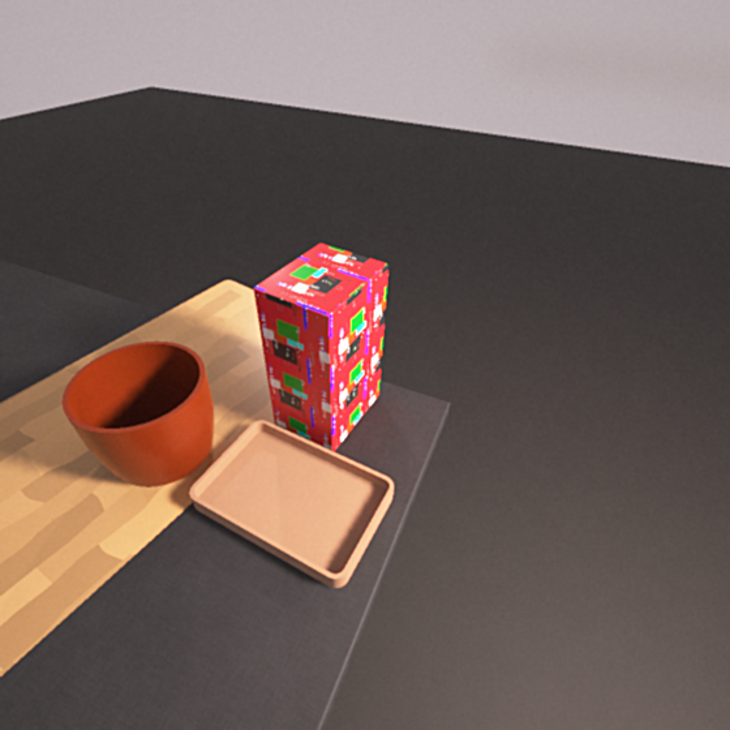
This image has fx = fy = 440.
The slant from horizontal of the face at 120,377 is 88 deg.
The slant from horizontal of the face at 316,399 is 90 deg.
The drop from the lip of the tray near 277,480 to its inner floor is 0.017m.
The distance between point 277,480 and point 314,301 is 0.209m.
